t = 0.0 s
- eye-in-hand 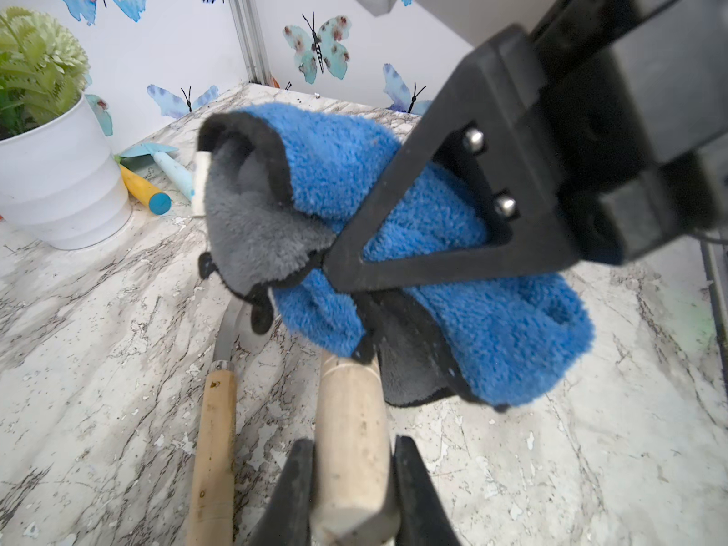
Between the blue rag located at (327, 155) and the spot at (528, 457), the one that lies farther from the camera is the spot at (528, 457).
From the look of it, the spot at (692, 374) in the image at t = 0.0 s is 22.9 cm from the camera.
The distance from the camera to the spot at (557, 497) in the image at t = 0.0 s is 18.2 cm.
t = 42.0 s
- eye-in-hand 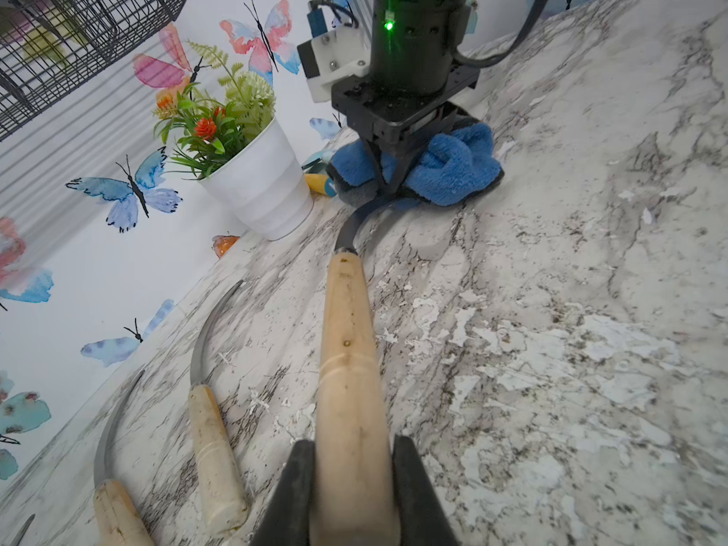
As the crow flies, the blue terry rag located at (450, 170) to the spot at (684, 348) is 15.5 cm.
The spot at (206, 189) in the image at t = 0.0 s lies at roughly 10.7 cm from the camera.
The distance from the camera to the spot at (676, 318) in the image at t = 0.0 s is 25.8 cm.
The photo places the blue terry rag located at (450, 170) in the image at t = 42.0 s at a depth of 23.2 cm.
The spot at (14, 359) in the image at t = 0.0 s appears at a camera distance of 23.1 cm.
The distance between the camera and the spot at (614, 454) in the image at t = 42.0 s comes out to 12.7 cm.
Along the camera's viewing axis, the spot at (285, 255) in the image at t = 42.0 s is 38.5 cm out.
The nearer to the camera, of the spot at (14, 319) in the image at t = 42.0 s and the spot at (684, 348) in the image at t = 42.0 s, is the spot at (684, 348) in the image at t = 42.0 s.
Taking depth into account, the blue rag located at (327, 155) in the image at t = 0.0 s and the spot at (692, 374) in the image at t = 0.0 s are 29.2 cm apart.
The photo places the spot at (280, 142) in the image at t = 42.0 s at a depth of 37.1 cm.
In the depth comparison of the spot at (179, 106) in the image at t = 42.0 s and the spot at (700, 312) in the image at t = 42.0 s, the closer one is the spot at (700, 312) in the image at t = 42.0 s.
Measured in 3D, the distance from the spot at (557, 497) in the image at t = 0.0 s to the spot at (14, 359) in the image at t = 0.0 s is 40.5 cm.
